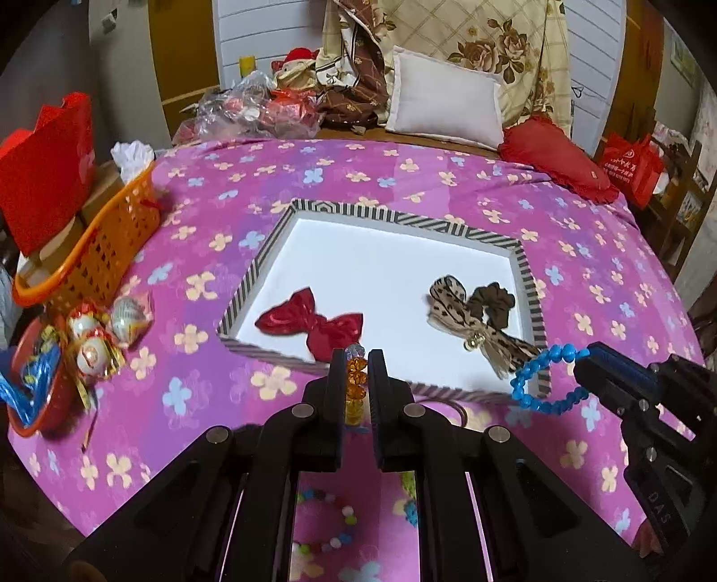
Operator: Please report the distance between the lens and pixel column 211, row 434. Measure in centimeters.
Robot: 6.4 centimeters.
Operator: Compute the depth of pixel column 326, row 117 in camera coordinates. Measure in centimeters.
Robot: I'd estimate 74.1 centimeters.
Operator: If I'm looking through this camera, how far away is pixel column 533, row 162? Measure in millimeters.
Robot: I'd say 615 millimeters.
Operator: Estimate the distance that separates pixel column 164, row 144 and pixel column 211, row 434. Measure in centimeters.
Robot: I get 151.6 centimeters.
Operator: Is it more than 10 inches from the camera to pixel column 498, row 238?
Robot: Yes
